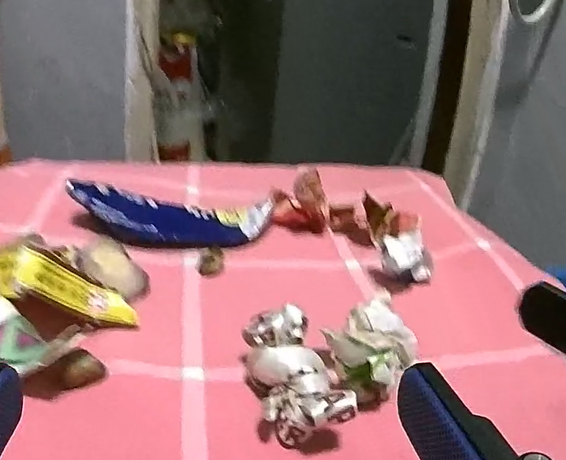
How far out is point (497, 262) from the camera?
297 mm

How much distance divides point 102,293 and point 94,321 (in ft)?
0.048

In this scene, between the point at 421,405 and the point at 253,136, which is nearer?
the point at 421,405

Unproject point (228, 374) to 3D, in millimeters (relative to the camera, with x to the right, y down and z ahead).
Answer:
(-23, 65, 194)

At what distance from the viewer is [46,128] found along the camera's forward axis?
656mm

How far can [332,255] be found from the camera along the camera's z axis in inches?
12.25

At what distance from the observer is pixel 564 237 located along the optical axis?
84.8 centimetres

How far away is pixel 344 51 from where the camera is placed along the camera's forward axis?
114.9 cm

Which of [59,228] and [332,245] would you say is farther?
[332,245]

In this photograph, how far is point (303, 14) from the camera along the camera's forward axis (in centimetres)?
105.7

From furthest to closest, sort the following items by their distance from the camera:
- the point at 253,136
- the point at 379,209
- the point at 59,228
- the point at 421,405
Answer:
the point at 253,136 → the point at 379,209 → the point at 59,228 → the point at 421,405

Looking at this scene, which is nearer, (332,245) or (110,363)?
(110,363)

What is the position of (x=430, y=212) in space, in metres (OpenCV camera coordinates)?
(0.124, -0.015, 0.366)

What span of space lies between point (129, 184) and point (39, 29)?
43.4cm

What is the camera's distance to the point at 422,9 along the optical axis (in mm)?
1188

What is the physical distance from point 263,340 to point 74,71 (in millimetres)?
626

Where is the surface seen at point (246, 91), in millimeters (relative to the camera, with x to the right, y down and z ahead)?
(-103, -421, 1334)

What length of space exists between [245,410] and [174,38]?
163.6 cm

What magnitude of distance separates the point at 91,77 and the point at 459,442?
2.368 ft

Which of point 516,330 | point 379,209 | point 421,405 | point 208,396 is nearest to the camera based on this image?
point 421,405

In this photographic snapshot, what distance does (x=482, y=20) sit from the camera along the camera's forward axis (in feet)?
2.787

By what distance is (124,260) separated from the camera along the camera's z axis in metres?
0.243

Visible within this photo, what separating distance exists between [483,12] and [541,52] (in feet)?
0.533
